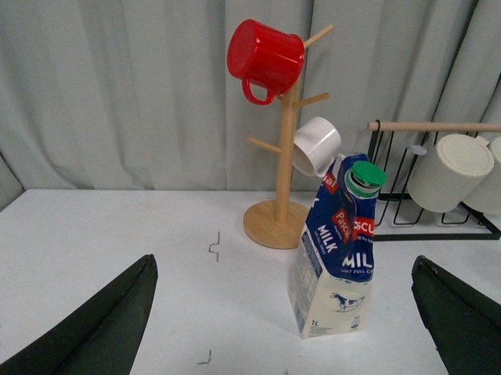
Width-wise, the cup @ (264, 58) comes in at 0.09 m.
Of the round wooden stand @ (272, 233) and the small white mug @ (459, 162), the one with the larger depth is the round wooden stand.
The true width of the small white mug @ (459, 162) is 0.08 m.
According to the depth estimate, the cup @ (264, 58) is 0.35 m from the camera.
